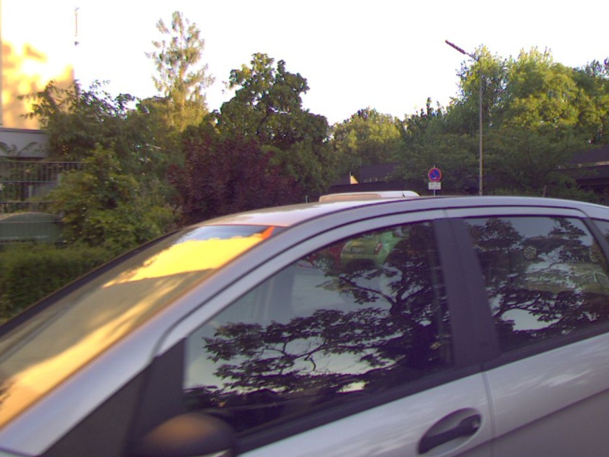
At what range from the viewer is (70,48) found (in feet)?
90.6

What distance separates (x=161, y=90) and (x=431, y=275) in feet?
226

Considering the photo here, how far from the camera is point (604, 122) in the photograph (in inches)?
2507

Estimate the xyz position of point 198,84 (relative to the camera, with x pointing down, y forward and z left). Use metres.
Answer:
(-14.44, 73.05, 10.70)

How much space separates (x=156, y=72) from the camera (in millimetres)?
71339

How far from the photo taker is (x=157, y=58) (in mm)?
71399

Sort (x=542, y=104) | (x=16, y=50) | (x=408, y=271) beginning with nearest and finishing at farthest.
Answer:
(x=408, y=271) → (x=16, y=50) → (x=542, y=104)

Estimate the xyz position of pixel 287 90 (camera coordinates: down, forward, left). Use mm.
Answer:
(-9626, 49806, 1087)

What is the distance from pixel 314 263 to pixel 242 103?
48.0 metres

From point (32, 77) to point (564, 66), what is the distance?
166 ft

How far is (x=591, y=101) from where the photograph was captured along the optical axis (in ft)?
197

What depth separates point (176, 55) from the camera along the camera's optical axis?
6969 centimetres

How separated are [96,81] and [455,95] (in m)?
69.3

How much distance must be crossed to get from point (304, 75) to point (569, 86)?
26.6 m

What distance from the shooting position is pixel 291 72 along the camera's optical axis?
52.3 metres

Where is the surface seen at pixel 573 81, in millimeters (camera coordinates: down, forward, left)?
(-13206, 61220, -25223)

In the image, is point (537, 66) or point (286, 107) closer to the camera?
point (286, 107)

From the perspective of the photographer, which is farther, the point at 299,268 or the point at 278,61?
the point at 278,61

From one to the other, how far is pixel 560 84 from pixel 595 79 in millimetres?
9952

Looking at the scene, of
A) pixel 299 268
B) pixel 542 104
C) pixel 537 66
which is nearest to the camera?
pixel 299 268

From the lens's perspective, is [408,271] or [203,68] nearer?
[408,271]

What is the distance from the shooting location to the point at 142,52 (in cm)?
7009

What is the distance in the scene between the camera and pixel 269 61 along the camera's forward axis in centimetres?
5188
